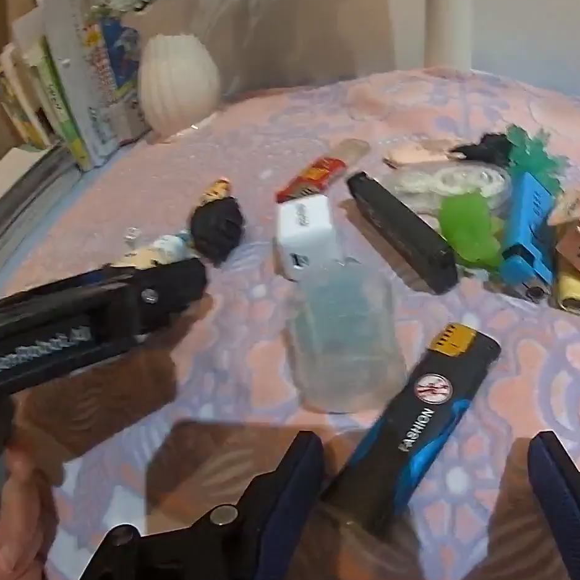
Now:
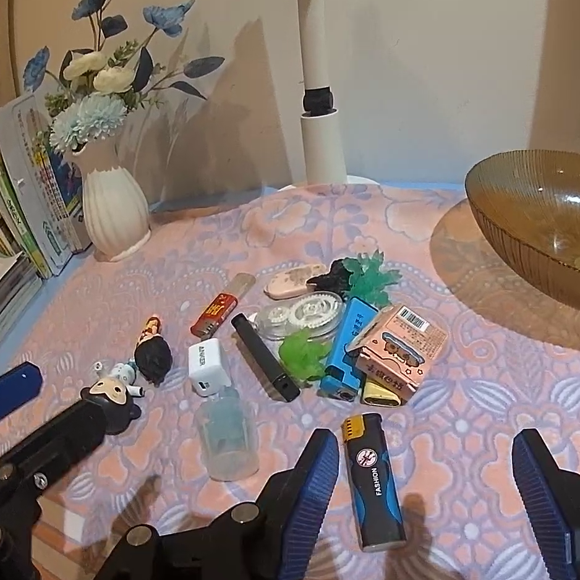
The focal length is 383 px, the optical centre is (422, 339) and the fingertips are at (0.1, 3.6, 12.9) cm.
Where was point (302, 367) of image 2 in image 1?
[473, 240]
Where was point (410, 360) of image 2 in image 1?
out of view
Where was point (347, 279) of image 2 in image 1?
[507, 153]
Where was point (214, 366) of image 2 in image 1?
[322, 230]
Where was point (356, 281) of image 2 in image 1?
[520, 156]
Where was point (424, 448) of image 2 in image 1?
out of view
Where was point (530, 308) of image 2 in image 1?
out of view
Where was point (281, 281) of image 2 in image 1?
[409, 149]
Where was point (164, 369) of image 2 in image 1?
[231, 241]
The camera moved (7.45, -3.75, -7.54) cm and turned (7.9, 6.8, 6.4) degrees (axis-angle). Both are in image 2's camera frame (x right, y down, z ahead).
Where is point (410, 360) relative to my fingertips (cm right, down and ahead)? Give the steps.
Match in image 1: out of view, so can't triangulate
Depth by eye ≈ 22.8 cm
Right of the camera = (x - centre x) · depth / focal length = (410 - 422) · 22.8 / 383 = -0.7 cm
Down from the camera = (y - centre y) · depth / focal length = (360 - 339) · 22.8 / 383 = 1.3 cm
From the fingertips = (right, down, depth) - fingertips = (-0.7, 1.3, 22.8) - (0.1, 3.6, 12.9) = (-0.8, -2.3, 9.9) cm
If I closed now, would that point be between the fingertips? no
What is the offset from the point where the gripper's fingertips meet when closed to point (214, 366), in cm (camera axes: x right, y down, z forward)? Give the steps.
Match in image 1: (322, 230)
Lens distortion: too large to triangulate
Depth by eye ≈ 22.7 cm
Right of the camera ≈ -13.8 cm
Down from the camera ≈ 1.9 cm
From the fingertips = (right, down, depth) - fingertips = (-13.8, 1.9, 22.7) - (0.1, 3.6, 12.9) = (-13.9, -1.7, 9.8) cm
If I closed now, would that point be between the fingertips? no
